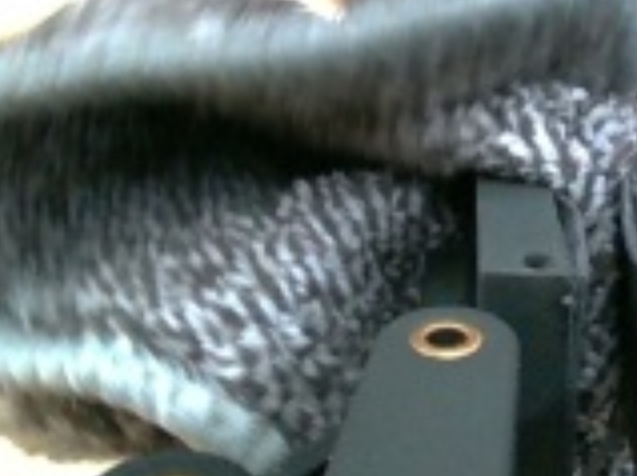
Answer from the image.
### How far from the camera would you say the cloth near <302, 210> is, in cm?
9.7 centimetres

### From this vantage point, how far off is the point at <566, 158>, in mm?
90 millimetres

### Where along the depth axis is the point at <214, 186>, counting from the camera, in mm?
101 millimetres

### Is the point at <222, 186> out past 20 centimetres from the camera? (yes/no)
no

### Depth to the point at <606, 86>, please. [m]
0.096 metres

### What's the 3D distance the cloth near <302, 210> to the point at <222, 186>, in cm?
1.0 centimetres

